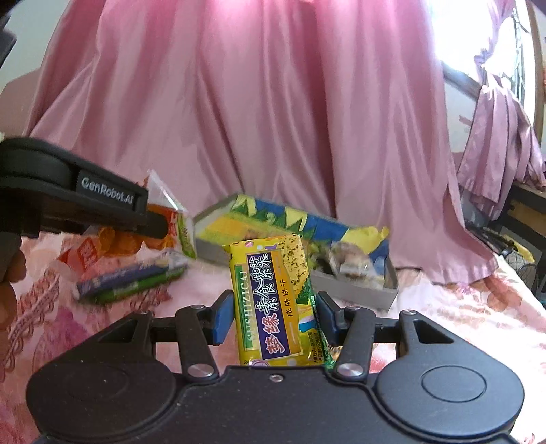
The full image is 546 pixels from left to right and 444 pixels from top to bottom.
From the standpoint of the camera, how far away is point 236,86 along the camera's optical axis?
0.478 metres

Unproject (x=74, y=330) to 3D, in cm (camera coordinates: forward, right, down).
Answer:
(19.8, -21.8, 10.2)

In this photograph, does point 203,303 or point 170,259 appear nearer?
point 203,303

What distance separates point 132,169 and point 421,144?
0.702 meters

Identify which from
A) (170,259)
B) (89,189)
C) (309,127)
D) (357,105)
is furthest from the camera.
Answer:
(309,127)

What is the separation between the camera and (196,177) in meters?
0.580

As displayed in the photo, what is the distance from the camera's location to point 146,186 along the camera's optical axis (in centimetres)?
17.2

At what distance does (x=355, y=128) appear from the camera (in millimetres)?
500

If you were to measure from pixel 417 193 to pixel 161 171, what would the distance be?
615mm

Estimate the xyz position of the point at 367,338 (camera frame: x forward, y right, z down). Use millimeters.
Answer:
(72, 29, 32)

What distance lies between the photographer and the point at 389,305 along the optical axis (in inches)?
13.33

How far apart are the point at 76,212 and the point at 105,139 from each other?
0.528m

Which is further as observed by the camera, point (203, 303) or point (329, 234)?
point (329, 234)

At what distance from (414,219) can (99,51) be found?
81.0cm

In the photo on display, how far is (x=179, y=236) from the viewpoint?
190mm

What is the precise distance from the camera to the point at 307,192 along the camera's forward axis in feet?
1.995

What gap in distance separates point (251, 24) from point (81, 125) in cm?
42.1

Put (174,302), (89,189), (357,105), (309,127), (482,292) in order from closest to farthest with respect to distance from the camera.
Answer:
(89,189), (174,302), (482,292), (357,105), (309,127)

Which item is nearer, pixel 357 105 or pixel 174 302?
pixel 174 302

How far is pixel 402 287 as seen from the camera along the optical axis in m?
0.407

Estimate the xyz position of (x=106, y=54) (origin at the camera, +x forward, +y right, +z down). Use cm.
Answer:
(34.7, -36.2, -38.8)

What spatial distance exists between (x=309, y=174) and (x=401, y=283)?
323 millimetres

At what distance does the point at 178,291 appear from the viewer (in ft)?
1.035
